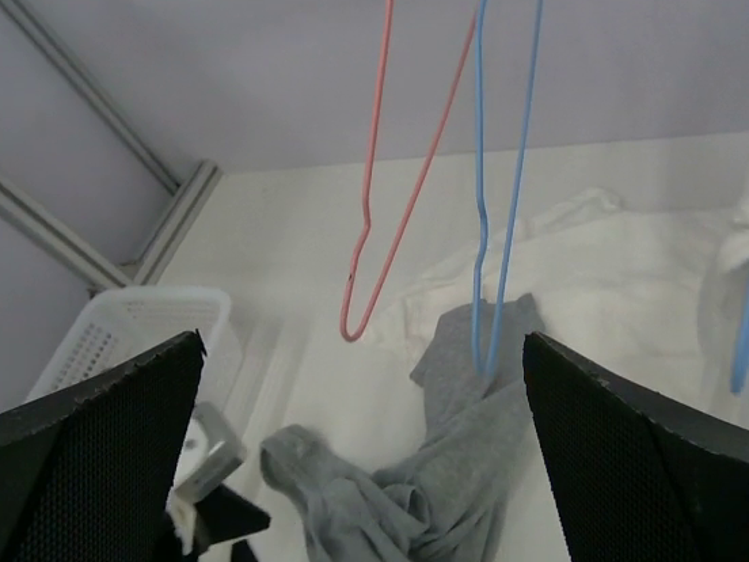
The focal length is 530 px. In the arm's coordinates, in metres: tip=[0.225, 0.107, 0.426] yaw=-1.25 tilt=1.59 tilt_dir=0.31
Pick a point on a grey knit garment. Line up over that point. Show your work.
Grey knit garment: pixel (415, 523)
Spot straight below the gripper: below the picture
Error right in the picture ≈ -0.087 m
Error up in the picture ≈ 0.052 m
Picture right, in the arm's axes = (cos(yaw), sin(yaw)) = (cos(-1.25), sin(-1.25)) = (0.315, -0.949)
Picture up, in the arm's axes = (-sin(yaw), cos(yaw)) = (0.949, 0.315)
Move = error right × picture right + error up × picture up = -0.087 × (0.315, -0.949) + 0.052 × (0.949, 0.315) = (0.022, 0.099) m
Target = tip + move = (0.225, 0.107) + (0.022, 0.099) = (0.247, 0.206) m
Distance to move = √(0.022² + 0.099²) = 0.101 m
Lined up before the move (within 0.02 m)? 0.101 ≥ 0.02, so no
